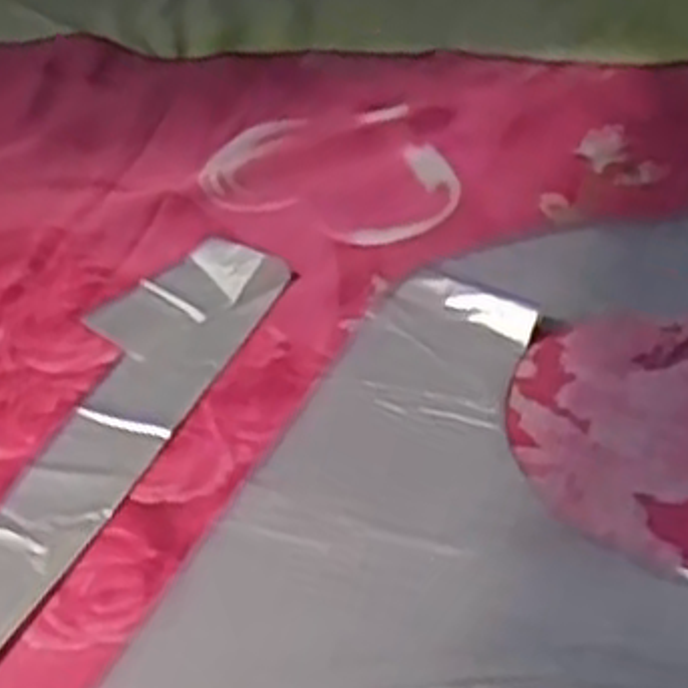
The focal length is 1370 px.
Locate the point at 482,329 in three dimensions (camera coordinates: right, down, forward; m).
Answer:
(0.055, -0.006, 0.538)

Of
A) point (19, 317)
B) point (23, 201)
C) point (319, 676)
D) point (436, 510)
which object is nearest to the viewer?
point (319, 676)

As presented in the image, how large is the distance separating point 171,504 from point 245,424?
4.5 centimetres

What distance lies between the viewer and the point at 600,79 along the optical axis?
0.66m

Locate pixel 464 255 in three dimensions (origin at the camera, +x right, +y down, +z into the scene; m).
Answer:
(0.051, -0.037, 0.575)

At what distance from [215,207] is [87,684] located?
267 millimetres

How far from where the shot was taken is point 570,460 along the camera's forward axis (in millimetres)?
482

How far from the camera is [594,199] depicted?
0.61 meters

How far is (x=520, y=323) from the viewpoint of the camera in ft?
1.76

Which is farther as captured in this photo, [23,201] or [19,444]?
[23,201]

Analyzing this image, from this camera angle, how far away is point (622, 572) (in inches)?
17.23

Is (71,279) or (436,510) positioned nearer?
(436,510)

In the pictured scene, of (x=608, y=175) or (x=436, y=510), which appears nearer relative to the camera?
(x=436, y=510)

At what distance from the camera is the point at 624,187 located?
2.024 ft

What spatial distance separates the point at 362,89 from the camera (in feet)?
2.23

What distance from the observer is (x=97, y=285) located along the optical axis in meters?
0.59

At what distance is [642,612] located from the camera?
0.42m

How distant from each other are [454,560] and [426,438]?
6.0 cm

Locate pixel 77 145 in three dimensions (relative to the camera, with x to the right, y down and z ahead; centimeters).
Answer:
(-13.2, -9.8, 67.9)

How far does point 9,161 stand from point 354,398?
0.833 ft

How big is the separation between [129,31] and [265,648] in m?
0.43

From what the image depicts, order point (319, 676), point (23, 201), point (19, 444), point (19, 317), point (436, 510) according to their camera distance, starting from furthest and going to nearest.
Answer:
point (23, 201) > point (19, 317) > point (19, 444) > point (436, 510) > point (319, 676)

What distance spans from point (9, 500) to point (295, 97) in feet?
0.91
